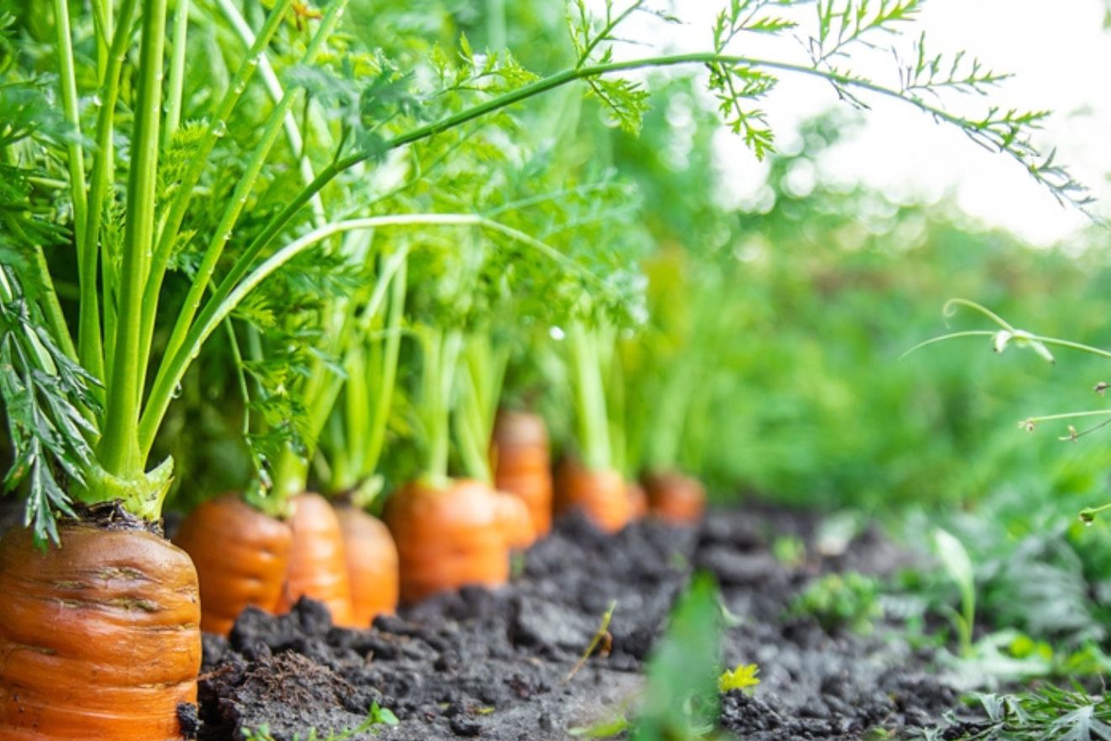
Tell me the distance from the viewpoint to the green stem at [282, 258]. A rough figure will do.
~12 inches
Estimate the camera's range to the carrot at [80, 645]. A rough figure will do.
~11 inches
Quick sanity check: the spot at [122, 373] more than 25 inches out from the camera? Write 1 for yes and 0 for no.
0
